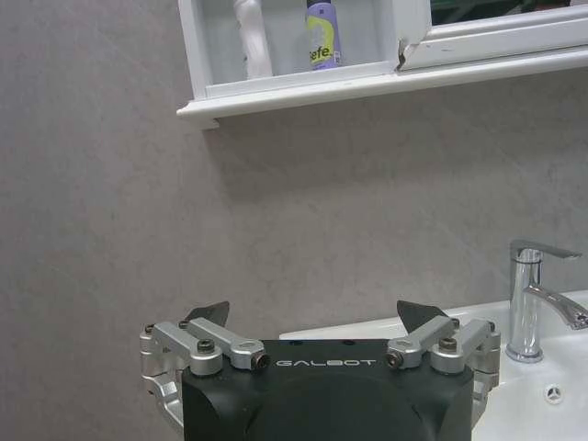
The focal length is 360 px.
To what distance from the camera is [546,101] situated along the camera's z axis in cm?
59.1

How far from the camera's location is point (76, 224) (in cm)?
61.1

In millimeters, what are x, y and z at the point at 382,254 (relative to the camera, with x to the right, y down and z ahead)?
(152, 50, 626)

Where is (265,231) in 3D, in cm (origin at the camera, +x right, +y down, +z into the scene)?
(-5.1, 0.8, 61.7)

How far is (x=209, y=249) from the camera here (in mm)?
621

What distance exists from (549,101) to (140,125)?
67.5 centimetres

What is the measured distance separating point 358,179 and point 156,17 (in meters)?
0.41

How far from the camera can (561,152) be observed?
604 millimetres

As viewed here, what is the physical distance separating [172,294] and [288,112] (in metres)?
0.37

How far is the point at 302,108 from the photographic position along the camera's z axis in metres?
0.59

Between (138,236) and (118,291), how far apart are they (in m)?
0.11

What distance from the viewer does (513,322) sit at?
1.880 feet

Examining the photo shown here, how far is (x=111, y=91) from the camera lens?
1.897 ft

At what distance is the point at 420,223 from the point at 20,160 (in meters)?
0.68

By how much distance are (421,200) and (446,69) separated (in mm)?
216

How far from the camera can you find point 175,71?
576 mm

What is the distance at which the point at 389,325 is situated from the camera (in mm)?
625

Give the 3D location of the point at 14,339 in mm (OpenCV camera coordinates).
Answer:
(-501, 202, 641)
